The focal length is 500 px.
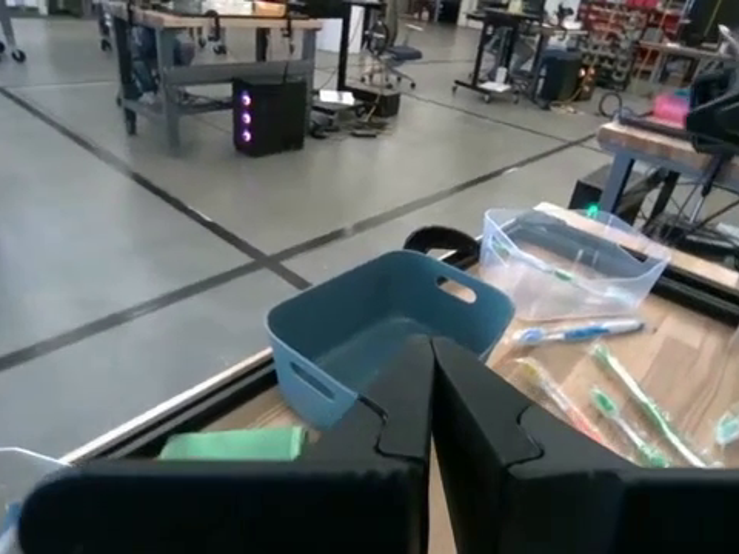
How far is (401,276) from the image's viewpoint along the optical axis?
523 millimetres

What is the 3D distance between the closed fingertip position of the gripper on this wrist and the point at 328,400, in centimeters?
26.6

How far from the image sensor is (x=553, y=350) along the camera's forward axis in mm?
532

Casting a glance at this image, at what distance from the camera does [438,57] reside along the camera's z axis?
21.134 ft

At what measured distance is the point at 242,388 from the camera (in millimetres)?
421

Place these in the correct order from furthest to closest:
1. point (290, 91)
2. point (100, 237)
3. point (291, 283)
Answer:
point (290, 91), point (100, 237), point (291, 283)

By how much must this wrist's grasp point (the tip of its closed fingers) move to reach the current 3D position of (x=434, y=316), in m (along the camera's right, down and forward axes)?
(0.056, 0.021, 0.412)

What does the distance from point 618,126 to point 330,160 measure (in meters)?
2.336

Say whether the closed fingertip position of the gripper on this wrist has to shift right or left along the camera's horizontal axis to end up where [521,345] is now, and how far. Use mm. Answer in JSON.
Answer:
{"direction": "right", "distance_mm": 151}

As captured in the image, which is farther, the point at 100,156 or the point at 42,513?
the point at 100,156

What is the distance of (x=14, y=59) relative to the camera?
5.077 meters

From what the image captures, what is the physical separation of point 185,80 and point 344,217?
144.2 centimetres

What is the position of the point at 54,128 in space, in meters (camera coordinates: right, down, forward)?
(-2.259, -1.067, 3.616)

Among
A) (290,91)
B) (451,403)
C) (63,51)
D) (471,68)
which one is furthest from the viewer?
(471,68)

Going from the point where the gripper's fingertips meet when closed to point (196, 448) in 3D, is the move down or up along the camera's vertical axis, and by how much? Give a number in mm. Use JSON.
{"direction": "down", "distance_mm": 104}

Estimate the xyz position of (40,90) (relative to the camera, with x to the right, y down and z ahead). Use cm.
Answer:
(-284.5, -162.0, 436.3)

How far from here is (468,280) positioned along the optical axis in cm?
48.7

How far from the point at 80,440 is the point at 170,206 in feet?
5.241

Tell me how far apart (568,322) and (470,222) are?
7.892ft

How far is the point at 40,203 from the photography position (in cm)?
258.0

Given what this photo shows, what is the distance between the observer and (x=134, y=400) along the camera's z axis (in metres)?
1.517

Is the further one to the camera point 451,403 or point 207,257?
point 207,257

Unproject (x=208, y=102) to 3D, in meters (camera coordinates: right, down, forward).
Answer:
(-1.135, -1.235, 3.552)

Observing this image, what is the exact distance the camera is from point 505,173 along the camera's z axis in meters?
3.784

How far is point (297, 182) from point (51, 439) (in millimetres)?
2175

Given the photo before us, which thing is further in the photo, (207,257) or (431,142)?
(431,142)

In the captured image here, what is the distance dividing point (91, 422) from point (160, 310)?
22.19 inches
